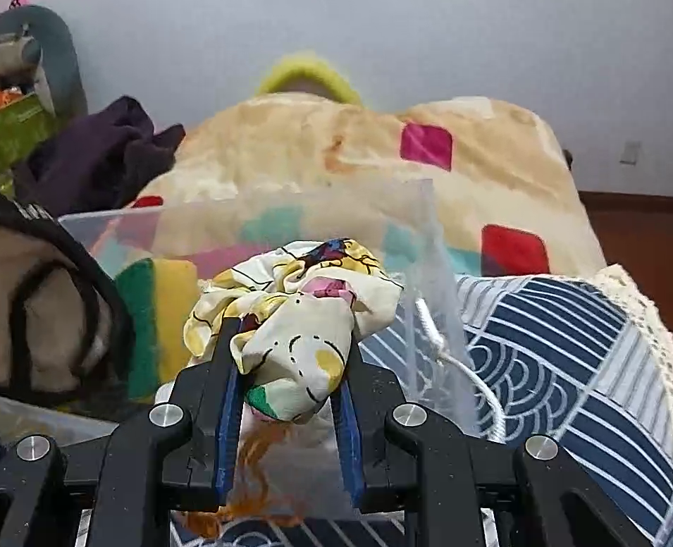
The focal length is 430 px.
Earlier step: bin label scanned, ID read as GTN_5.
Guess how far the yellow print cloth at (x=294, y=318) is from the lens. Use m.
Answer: 0.104
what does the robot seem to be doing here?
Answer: It seems to be moving a crumpled printed cloth into or out of a clear plastic bin.
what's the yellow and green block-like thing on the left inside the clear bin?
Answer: Looks like a sponge with a green scrubber side
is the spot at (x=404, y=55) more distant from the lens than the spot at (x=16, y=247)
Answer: yes
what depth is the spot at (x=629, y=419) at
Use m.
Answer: 0.166
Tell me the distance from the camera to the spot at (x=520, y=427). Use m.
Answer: 0.184
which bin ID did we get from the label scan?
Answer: GTN_5
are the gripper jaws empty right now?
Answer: No, they're holding something
